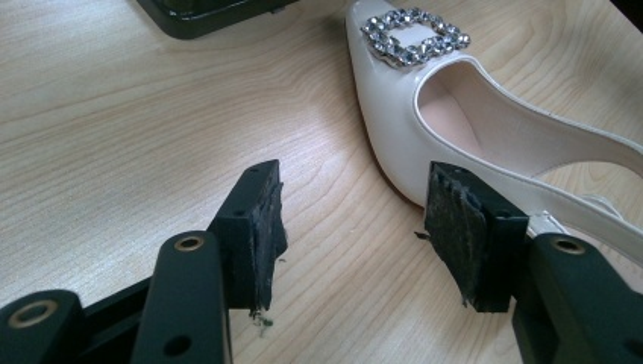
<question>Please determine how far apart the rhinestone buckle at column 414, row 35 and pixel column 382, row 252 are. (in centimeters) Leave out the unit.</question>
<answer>11.5</answer>
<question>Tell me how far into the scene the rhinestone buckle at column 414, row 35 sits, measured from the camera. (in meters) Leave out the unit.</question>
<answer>0.174</answer>
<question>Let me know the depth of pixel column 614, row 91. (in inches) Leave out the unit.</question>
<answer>12.7</answer>
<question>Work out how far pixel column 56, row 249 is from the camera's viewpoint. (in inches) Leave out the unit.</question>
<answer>4.7</answer>
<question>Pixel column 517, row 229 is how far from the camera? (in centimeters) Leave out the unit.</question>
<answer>6.8</answer>
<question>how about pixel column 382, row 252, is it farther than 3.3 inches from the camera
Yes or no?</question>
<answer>yes</answer>
